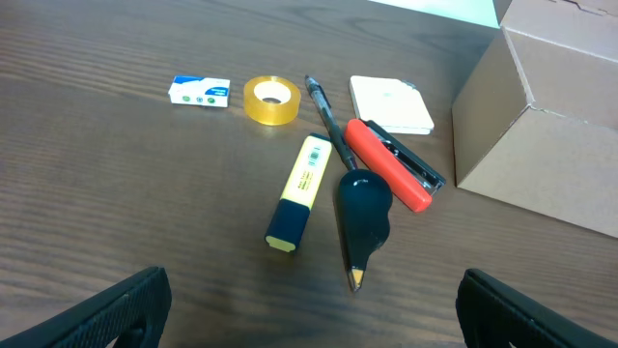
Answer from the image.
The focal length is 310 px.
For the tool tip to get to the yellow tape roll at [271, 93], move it 3.9 cm left, 0.7 cm up and 24.4 cm forward.
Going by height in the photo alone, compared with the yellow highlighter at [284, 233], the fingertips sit lower.
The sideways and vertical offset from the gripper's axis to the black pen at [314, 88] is 0.3 cm right and 0.7 cm up.
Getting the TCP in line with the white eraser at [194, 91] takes 10.9 cm left and 1.3 cm up.
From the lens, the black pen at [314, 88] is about 33.6 cm away.
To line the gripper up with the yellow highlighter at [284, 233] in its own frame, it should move 1.8 cm left and 6.0 cm down.
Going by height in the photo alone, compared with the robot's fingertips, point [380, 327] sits lower.
